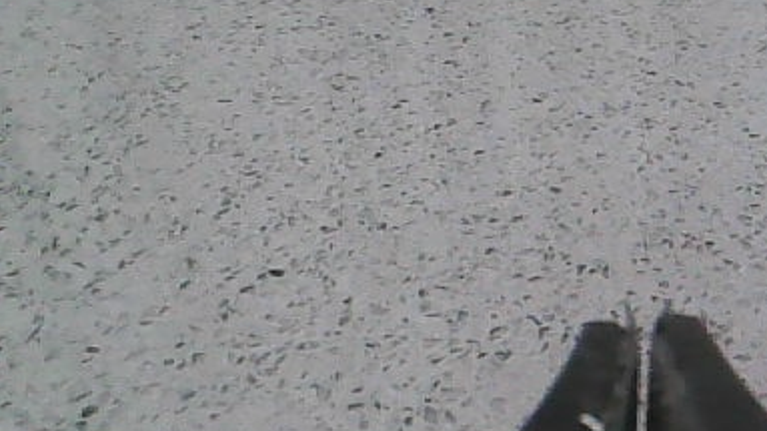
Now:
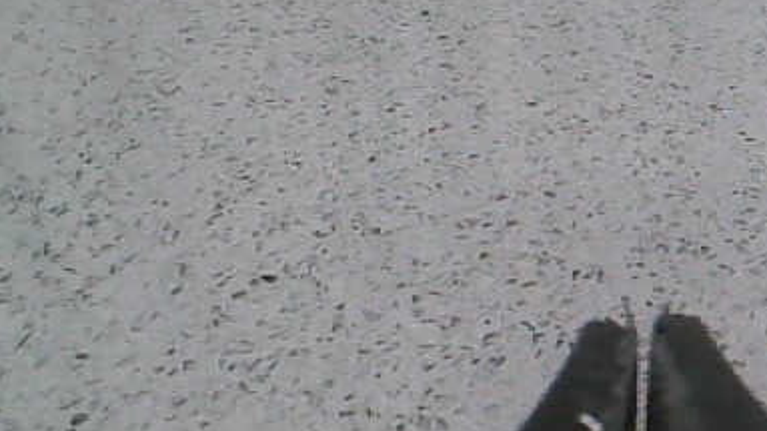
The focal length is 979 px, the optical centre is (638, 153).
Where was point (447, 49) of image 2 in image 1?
[452, 46]
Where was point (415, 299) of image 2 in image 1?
[422, 293]
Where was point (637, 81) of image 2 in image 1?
[641, 78]
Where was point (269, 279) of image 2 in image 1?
[277, 273]
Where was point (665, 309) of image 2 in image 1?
[667, 307]
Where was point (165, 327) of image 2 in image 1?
[174, 321]
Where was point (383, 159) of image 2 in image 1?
[389, 155]
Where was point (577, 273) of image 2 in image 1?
[583, 268]
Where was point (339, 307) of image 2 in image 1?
[346, 301]
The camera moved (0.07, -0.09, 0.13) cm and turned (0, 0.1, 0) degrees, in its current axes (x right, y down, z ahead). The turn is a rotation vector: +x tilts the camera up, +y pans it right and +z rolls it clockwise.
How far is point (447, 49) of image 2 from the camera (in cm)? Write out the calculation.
Match in image 1: (452, 46)
Lens distortion: small
Without the rotation = (452, 46) rotated by (0, -0.1, 0) degrees = (450, 46)
Shift in x = 450 - 447 = 3 px, too small to triangulate
Depth by eye ~ 28.0 cm
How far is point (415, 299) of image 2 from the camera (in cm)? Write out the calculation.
Match in image 1: (422, 293)
Lens distortion: small
Without the rotation = (422, 293) rotated by (0, -0.1, 0) degrees = (420, 293)
Shift in y = 293 - 299 = -6 px, too small to triangulate
Depth by eye ~ 19.3 cm
